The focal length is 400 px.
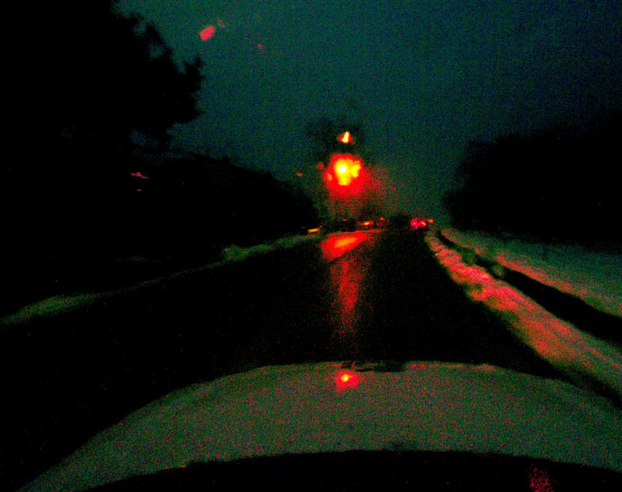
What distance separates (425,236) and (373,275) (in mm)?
15438

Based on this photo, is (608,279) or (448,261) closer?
(608,279)

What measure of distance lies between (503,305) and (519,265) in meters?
4.26

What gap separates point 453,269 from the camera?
9723 mm

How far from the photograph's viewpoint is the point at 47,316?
6840mm

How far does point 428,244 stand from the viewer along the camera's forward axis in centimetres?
1883

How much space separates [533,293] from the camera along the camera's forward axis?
6330 millimetres

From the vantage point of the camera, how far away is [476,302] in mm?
6482

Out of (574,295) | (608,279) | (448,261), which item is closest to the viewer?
(574,295)

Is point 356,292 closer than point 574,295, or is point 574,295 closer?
point 574,295

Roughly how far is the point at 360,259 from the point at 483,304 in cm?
716

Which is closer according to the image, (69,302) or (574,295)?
(574,295)

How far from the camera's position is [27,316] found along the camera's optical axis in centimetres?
661

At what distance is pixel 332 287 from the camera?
8.38 metres

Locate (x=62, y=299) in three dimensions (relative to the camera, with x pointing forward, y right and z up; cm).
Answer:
(735, -396, -83)

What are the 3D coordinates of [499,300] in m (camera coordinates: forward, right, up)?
(5.84, 2.94, -0.84)

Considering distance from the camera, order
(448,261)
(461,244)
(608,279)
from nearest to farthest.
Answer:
(608,279) < (448,261) < (461,244)

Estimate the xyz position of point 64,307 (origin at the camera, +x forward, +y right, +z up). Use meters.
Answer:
(7.17, -3.82, -0.94)

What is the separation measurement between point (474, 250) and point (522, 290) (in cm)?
801

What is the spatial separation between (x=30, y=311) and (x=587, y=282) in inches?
354

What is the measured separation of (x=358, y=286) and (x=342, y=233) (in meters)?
29.1

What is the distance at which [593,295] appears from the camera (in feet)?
18.7

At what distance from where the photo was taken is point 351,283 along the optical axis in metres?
8.70
